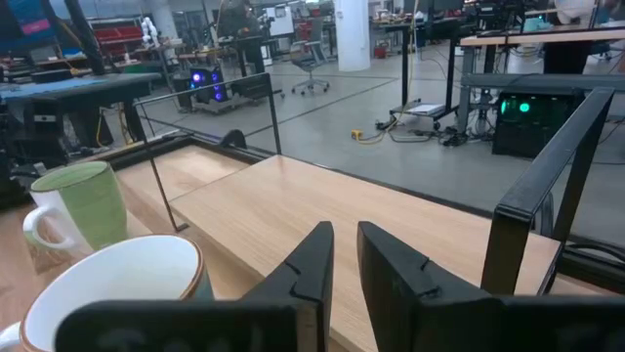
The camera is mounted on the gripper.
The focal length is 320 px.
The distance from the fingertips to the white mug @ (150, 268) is 14 centimeters.
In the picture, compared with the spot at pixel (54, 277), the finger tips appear higher.
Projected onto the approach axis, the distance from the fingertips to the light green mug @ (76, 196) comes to 24 centimeters.
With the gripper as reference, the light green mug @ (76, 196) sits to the left.
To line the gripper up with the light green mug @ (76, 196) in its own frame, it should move 29 centimeters to the left and 9 centimeters down.
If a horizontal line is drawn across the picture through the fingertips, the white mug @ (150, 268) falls below it.
